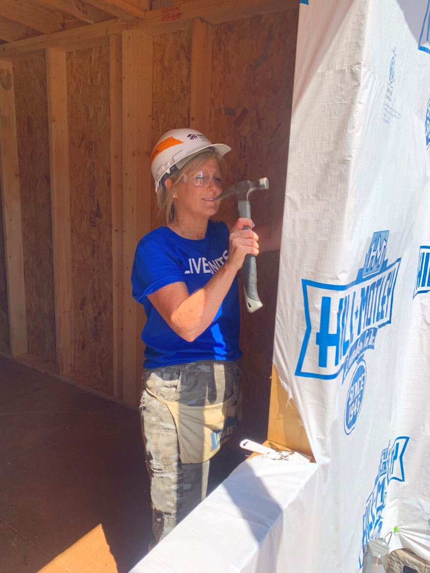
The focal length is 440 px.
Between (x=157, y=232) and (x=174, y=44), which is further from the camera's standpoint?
(x=174, y=44)

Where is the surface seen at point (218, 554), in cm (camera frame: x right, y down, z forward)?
(1, 54, 89)

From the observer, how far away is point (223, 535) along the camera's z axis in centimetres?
94

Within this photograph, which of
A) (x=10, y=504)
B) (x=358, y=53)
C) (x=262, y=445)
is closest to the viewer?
(x=358, y=53)

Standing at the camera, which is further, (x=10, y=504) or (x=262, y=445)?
(x=10, y=504)

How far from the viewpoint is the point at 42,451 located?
3.06m

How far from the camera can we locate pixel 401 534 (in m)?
2.04

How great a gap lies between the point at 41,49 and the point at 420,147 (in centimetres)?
324

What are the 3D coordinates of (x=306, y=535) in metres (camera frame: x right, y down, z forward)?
(0.24, 0.66, 1.17)

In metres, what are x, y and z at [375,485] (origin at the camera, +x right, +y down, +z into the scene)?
(0.62, 0.78, 1.73)

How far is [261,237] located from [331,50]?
109 cm

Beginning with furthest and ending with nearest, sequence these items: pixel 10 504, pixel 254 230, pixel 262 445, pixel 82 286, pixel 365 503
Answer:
pixel 82 286 > pixel 10 504 > pixel 254 230 > pixel 365 503 > pixel 262 445

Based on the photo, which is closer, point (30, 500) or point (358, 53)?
point (358, 53)

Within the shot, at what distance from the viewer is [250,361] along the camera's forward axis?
9.37 ft

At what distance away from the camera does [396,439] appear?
1.97m

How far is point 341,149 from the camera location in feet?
3.29

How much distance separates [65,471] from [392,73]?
2846 millimetres

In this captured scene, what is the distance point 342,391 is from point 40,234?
11.8ft

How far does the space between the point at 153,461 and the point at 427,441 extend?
3.88 feet

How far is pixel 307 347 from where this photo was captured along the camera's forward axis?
1134 millimetres

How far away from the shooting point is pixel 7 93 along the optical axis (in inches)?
156

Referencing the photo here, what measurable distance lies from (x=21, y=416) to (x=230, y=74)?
2.91m

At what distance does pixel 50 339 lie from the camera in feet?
14.0
